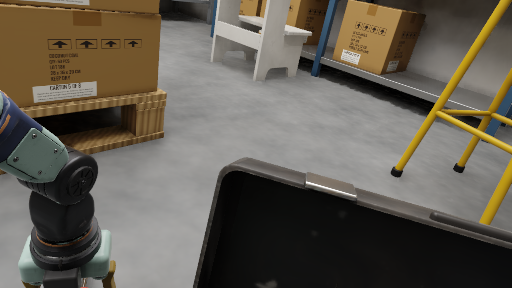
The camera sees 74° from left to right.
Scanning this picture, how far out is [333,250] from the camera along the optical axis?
1.050ft

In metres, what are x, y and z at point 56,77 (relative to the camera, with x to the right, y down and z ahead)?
(-0.422, -0.141, 0.721)

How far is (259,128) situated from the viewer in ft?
3.851

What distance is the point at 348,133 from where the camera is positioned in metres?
1.282

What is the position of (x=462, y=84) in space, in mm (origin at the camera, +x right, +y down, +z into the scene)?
(1142, -329, 1883)

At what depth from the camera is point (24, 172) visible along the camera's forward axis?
0.266 metres

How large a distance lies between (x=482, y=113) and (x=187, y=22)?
8.234ft

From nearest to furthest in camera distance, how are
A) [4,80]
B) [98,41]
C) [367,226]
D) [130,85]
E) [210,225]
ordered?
[210,225] → [367,226] → [4,80] → [98,41] → [130,85]

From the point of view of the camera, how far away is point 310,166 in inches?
39.08

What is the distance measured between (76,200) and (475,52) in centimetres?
92.8

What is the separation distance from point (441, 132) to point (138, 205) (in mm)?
1332

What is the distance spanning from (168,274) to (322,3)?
201.9 cm

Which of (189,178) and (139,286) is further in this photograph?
(189,178)

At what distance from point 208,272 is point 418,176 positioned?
0.918m

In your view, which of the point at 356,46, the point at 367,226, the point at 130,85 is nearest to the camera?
the point at 367,226

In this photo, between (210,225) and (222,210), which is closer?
(210,225)

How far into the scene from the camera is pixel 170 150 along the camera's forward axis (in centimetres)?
93.0

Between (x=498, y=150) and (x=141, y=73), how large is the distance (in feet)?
4.683

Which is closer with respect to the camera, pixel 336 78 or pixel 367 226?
pixel 367 226

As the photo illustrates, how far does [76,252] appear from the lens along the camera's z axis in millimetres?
353

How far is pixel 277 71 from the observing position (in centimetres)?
195.2

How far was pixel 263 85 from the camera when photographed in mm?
1649

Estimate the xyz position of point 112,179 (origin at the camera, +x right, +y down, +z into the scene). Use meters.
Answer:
(-0.323, 0.080, 0.767)
